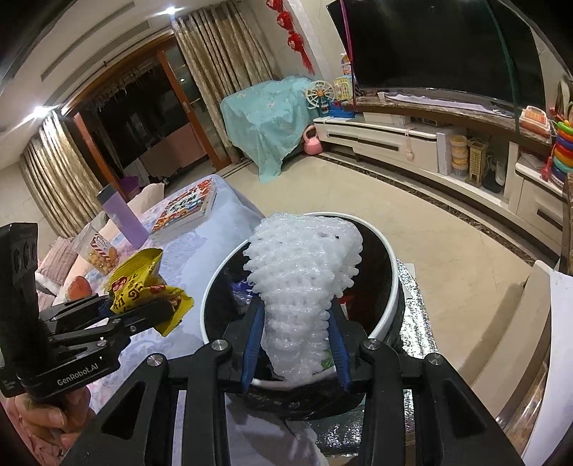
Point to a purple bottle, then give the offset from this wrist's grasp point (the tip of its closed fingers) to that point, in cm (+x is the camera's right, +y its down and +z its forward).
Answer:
(123, 218), offset (-43.8, -10.8, 32.2)

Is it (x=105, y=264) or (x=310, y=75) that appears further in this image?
(x=310, y=75)

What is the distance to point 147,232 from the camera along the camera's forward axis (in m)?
0.53

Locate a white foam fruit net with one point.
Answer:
[304,276]

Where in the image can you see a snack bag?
(100,251)

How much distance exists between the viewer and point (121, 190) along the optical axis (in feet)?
7.22

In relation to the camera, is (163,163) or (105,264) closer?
(105,264)

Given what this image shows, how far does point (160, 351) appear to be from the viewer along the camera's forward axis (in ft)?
0.72

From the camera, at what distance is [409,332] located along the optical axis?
1.256 ft

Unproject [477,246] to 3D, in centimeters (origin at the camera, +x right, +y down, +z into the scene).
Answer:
(73.8, 0.0, 64.3)

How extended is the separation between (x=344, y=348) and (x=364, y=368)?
12 millimetres

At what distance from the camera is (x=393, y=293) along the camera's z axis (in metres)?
0.15

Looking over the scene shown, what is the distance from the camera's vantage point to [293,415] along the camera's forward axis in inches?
5.39

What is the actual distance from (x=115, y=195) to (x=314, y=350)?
1.942ft

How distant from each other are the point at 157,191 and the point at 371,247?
2.36 m

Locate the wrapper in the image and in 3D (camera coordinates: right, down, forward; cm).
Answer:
(143, 283), at (-10.1, 2.5, 12.6)

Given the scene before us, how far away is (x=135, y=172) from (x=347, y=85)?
140.63 inches

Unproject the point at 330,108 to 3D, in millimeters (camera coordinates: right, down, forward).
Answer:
(320, -1124, 1535)

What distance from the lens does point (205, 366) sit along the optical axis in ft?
0.20

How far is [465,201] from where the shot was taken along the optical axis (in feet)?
2.61

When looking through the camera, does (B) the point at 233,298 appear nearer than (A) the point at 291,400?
No
